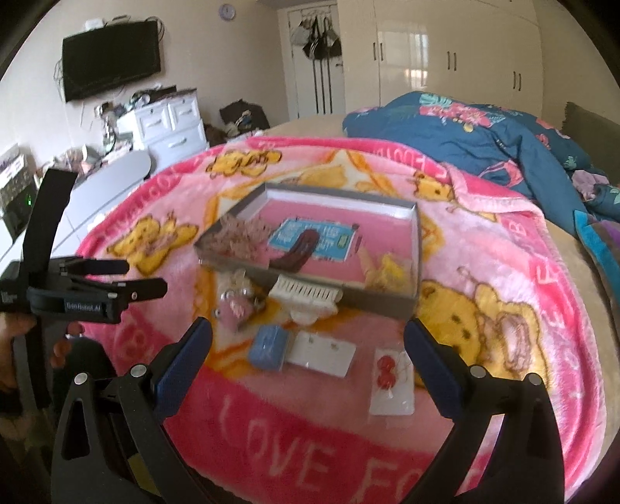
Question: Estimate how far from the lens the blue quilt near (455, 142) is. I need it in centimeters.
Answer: Close to 48.1 centimeters.

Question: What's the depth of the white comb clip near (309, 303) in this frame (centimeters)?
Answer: The depth is 24.2 centimeters.

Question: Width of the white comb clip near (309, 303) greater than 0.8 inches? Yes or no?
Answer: Yes

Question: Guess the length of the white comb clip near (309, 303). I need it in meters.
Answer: Maybe 0.075 meters.

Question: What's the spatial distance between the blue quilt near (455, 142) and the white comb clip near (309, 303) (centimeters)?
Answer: About 56.5 centimeters apart.

